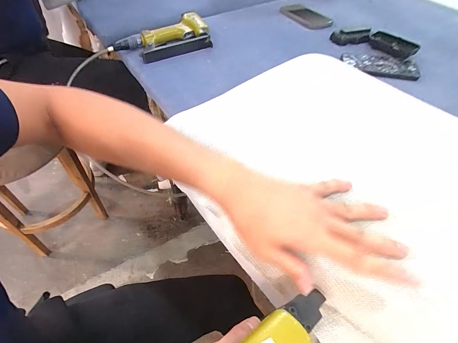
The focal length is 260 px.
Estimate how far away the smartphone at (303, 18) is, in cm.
77.2
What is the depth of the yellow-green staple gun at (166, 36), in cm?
66.2
